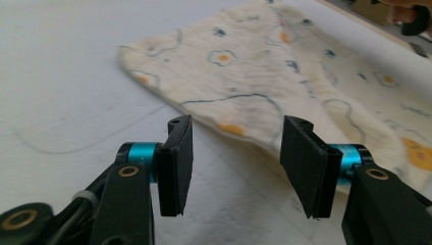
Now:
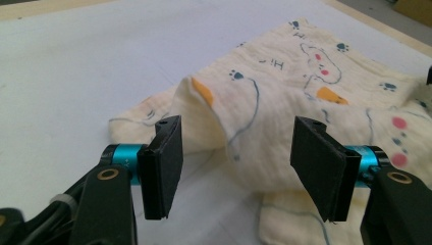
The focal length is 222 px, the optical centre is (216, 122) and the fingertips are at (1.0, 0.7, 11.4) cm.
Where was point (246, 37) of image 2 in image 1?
[225, 6]
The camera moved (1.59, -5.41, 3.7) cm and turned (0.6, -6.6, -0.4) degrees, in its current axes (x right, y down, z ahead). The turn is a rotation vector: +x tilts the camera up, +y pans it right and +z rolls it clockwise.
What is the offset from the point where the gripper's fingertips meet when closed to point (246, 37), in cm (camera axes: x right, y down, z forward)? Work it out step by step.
Match in image 1: (225, 6)
Lens distortion: small
Without the rotation = (225, 6) rotated by (-0.6, 6.6, 0.4) degrees = (252, 8)
Shift in y = 8 - 37 = -29 px
Pixels from centre = 8 - 122 = -114 px
Depth = (focal length * move down - pixels from centre * move ahead) / shift = (222 * (-5.41) - (-114) * 3.7) / (-29) = (-1201.02 - (-421.8)) / (-29) = -779.22 / (-29) = 26.9 cm
Right of the camera = (x - centre x) * depth / focal length = (246 - 216) * 26.9 / 222 = 3.6 cm
Down from the camera = (y - centre y) * depth / focal length = (37 - 122) * 26.9 / 222 = -10.3 cm
From the fingertips = (right, down, depth) - fingertips = (3.6, -10.3, 26.9) - (1.0, 0.7, 11.4) = (2.6, -11.0, 15.5) cm
Would closing now pinch that exact spot? no
